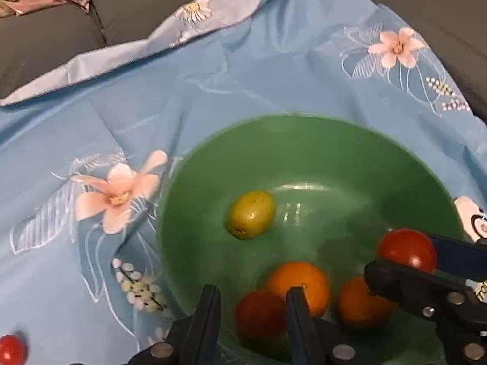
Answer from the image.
Of the yellow-green fruit at (251,213) and the red tomato at (260,314), the one in front from the camera's view is the red tomato.
Of the grey sofa at (473,26) and the green bowl at (352,156), the one in front from the camera's view is the green bowl.
The physical width of the yellow-green fruit at (251,213) comes out to 5 centimetres.
